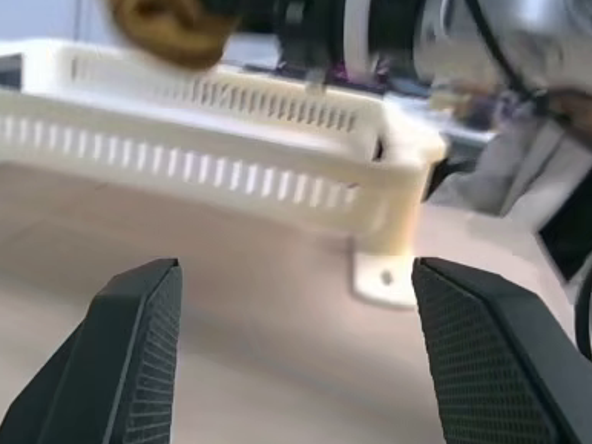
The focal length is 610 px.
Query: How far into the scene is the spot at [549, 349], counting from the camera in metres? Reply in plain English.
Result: It's 0.070 m away.
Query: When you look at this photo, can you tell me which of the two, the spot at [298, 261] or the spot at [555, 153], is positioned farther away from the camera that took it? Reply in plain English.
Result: It's the spot at [555, 153].
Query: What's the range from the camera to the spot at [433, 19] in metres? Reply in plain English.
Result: Close to 0.285 m.
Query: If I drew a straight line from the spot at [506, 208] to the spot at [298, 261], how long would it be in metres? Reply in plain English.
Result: My estimate is 0.637 m.
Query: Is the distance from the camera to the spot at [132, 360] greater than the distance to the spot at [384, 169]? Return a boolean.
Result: false
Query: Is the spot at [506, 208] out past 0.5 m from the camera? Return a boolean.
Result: true
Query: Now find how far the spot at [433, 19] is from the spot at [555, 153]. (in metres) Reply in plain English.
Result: Estimated: 0.741 m.
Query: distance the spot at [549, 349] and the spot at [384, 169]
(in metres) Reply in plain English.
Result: Around 0.253 m.
